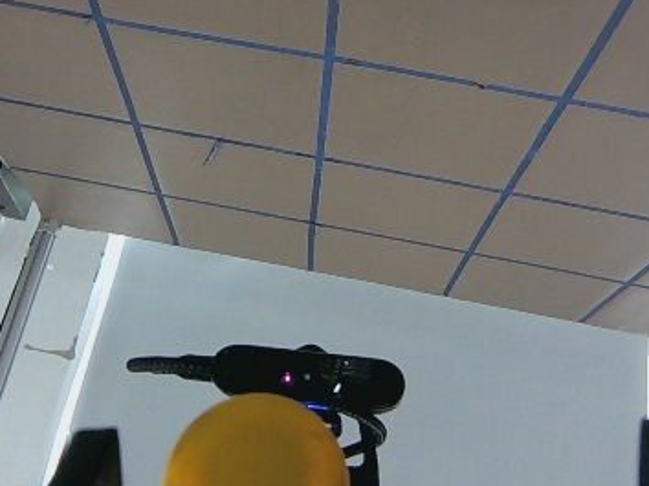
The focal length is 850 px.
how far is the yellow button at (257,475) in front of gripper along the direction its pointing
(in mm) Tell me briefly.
About 100mm along the axis.
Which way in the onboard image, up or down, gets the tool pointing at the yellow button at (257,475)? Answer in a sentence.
That's a move down.
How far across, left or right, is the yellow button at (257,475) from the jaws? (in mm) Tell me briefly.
Around 29mm left.
